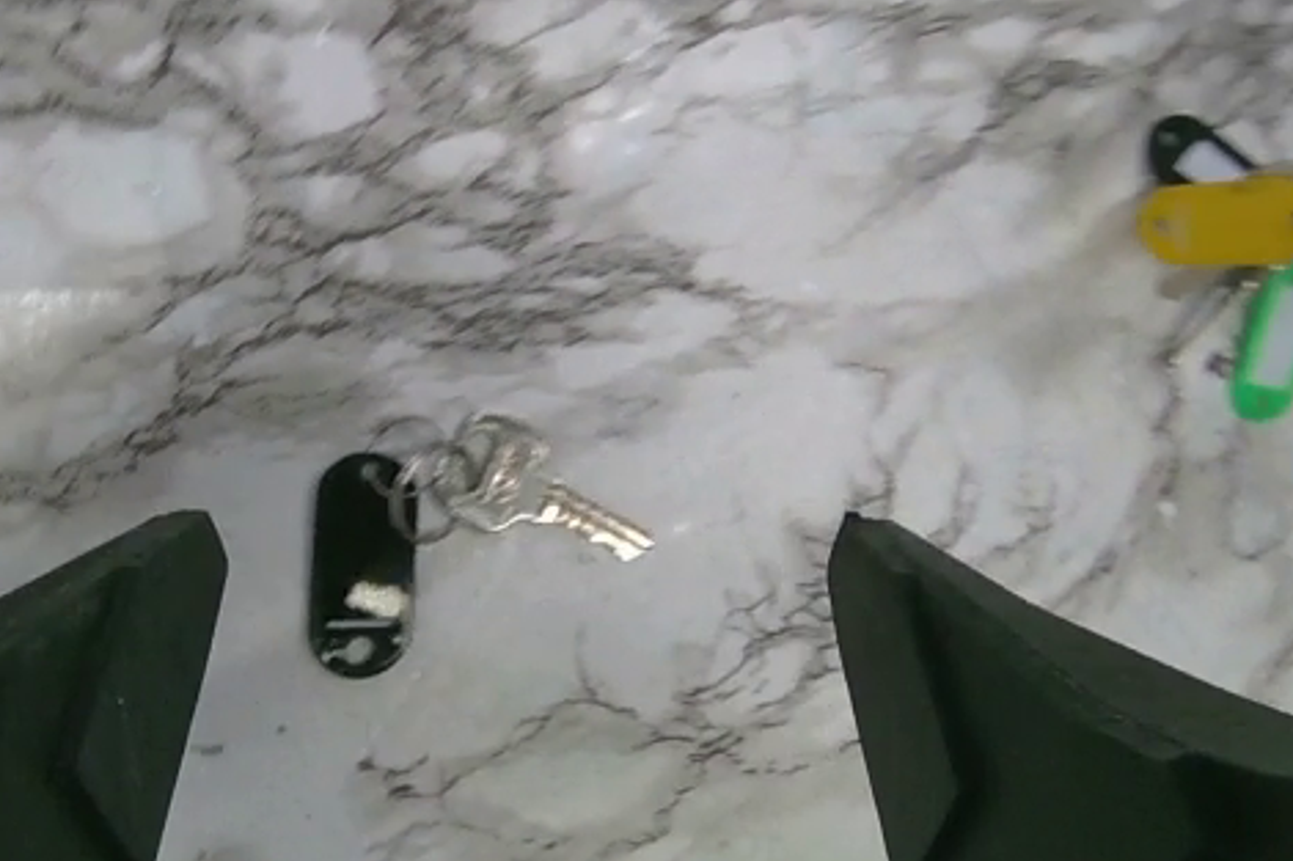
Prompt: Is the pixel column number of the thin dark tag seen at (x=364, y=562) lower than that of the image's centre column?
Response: yes

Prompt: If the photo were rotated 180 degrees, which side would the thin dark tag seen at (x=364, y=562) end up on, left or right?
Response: right

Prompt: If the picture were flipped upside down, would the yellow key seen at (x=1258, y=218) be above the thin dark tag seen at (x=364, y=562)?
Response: no

